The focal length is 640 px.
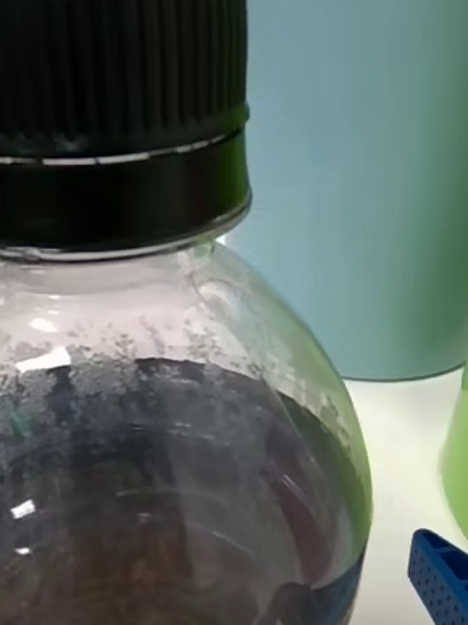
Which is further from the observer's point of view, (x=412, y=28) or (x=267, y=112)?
(x=267, y=112)

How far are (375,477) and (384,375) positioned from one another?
7.2cm

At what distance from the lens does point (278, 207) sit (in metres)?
0.306

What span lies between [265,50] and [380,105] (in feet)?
0.180

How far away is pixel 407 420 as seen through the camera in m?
0.300

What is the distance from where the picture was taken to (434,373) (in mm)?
330

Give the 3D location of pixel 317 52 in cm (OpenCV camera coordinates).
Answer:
(3.2, -10.1, 26.3)

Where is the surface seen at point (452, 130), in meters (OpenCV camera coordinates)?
(0.085, -0.071, 0.265)

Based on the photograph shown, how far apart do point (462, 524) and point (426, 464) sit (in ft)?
0.121

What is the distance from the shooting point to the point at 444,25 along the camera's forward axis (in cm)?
24.5

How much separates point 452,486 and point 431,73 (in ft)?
0.513

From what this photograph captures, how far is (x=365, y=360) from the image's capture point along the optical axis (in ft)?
1.057

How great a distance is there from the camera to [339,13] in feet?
0.827

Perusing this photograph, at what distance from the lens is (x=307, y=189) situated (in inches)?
11.46

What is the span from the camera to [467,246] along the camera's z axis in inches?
11.64
